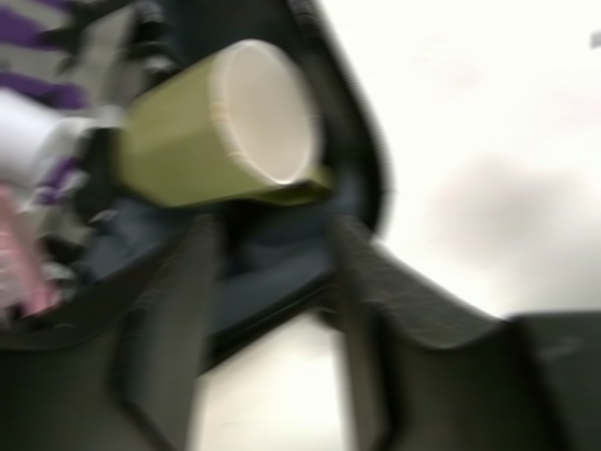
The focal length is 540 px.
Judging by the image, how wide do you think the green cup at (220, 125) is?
Around 0.083 meters across.
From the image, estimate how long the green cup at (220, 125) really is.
0.118 meters.
